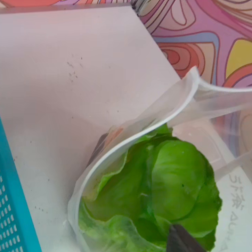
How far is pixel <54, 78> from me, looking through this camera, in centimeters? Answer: Roughly 45.8 cm from the viewpoint.
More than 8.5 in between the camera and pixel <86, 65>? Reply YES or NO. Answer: YES.
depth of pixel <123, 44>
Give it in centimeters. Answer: Its depth is about 61.7 cm.
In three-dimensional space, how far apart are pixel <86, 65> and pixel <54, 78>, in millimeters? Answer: Somewhere around 91 mm.
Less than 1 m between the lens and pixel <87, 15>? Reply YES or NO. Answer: YES.
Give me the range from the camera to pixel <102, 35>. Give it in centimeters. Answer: Pixel <102, 35> sits about 59.1 cm away.
